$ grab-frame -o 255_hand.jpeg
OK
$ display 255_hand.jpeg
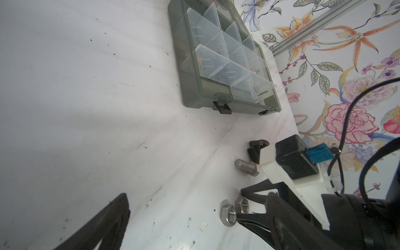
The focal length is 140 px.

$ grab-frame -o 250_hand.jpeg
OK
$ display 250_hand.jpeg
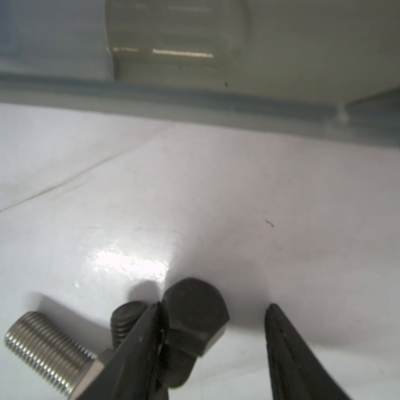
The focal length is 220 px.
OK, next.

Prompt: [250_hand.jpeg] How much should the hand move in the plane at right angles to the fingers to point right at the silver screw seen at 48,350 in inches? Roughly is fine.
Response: left by 3 inches, then down by 1 inch

